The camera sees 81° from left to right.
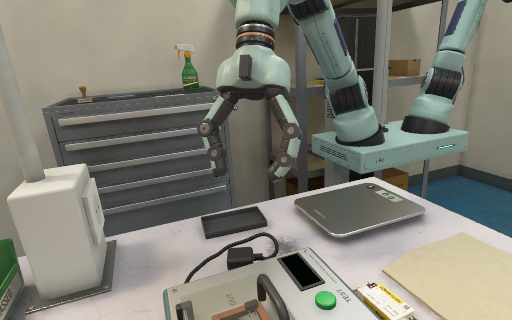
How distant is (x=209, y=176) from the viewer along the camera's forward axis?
1.365 m

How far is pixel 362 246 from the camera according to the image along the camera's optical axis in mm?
523

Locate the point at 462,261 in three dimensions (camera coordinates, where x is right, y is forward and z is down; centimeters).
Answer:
(31.7, 46.3, 15.6)

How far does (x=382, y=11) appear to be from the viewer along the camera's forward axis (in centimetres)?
111.2

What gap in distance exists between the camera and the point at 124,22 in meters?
1.500

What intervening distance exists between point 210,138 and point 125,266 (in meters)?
0.266

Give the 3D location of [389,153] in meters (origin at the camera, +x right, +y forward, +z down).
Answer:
(0.460, 1.039, -0.022)

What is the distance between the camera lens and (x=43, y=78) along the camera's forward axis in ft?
4.733

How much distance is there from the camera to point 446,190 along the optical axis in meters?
2.433

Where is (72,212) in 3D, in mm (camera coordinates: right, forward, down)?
(-256, 420, 73)

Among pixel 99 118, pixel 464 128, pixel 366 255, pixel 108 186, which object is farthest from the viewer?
pixel 464 128

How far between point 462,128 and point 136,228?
105.76 inches

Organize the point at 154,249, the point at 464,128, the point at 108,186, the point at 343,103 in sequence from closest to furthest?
1. the point at 154,249
2. the point at 343,103
3. the point at 108,186
4. the point at 464,128

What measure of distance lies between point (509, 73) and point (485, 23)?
0.433m

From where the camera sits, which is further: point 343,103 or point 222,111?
point 343,103

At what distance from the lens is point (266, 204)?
2.298 ft

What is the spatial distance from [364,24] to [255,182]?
114.2cm

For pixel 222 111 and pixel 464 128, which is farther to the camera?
pixel 464 128

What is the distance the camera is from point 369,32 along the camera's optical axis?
1.228m

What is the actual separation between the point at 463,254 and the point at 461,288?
87 millimetres

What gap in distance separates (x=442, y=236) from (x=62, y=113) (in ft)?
3.989

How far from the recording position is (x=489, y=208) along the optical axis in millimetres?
2117

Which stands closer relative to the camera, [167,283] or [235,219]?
[167,283]
